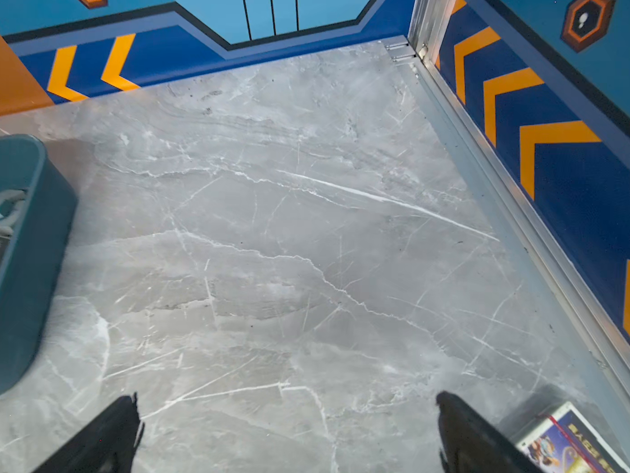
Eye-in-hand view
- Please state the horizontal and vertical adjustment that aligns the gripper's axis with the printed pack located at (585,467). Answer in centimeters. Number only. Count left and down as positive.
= -18.2, 11.2
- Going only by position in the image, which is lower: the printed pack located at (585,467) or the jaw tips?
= the printed pack located at (585,467)
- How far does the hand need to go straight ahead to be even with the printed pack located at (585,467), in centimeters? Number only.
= 4.7
